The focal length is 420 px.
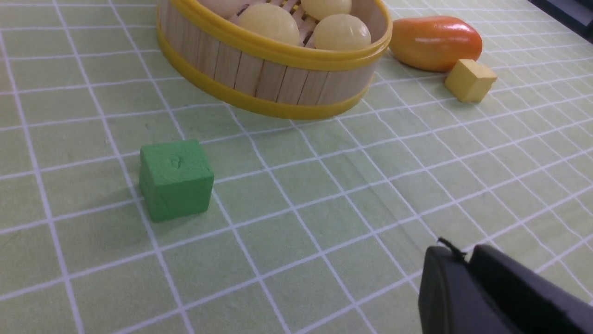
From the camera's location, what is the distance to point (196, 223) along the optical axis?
265 mm

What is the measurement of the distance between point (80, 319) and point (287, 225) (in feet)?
0.432

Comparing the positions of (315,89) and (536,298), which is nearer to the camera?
(536,298)

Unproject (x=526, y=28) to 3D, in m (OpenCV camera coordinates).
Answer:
(0.392, -0.247, 0.724)

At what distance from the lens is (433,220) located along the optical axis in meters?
0.330

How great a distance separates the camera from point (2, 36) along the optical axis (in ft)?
1.069

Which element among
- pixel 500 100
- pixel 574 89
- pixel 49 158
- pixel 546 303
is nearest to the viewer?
pixel 546 303

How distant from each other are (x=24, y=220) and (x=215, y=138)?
0.445ft

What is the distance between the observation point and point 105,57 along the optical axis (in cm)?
34.5

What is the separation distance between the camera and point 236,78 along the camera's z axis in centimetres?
33.8

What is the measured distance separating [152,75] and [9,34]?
0.113m

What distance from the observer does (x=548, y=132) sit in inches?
19.18

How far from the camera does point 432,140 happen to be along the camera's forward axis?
0.404 m

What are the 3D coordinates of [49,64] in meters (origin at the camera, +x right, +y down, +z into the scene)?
(-0.190, -0.083, 0.321)

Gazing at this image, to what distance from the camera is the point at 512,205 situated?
1.227 feet

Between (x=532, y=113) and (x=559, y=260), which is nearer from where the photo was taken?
(x=559, y=260)

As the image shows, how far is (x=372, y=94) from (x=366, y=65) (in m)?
0.067

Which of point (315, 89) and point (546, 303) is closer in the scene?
point (546, 303)

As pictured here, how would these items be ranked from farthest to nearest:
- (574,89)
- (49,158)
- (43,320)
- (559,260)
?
1. (574,89)
2. (559,260)
3. (49,158)
4. (43,320)

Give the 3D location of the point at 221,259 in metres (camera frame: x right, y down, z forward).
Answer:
(-0.047, 0.053, 0.253)

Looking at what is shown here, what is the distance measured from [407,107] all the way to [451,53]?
0.100 meters

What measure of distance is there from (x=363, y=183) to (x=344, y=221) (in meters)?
0.046

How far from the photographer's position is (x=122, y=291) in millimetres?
224
